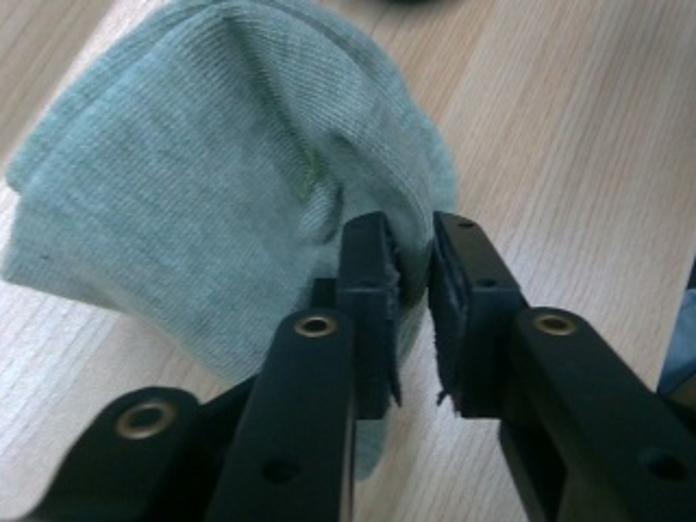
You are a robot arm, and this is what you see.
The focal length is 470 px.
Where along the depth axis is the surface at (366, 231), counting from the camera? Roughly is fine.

roughly 9 cm

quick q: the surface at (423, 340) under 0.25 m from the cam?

yep

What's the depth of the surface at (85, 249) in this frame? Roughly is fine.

roughly 7 cm

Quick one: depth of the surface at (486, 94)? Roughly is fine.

roughly 13 cm

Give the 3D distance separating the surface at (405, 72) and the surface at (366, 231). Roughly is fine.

roughly 6 cm

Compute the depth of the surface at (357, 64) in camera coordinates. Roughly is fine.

roughly 9 cm

